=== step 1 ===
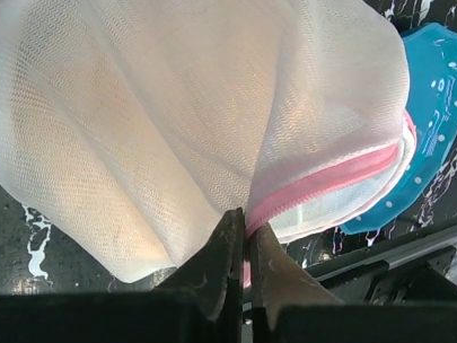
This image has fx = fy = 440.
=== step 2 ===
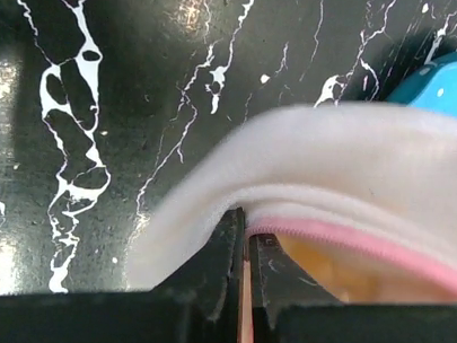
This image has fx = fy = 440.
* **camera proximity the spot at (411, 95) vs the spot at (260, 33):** The spot at (260, 33)
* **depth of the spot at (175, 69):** 8.2 in
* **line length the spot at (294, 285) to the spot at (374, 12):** 8.9 in
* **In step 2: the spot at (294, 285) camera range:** 3.5 in
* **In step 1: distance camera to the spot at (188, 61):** 6.7 in
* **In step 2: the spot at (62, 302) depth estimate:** 1.4 in
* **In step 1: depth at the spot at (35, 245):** 10.0 in
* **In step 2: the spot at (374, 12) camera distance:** 10.3 in
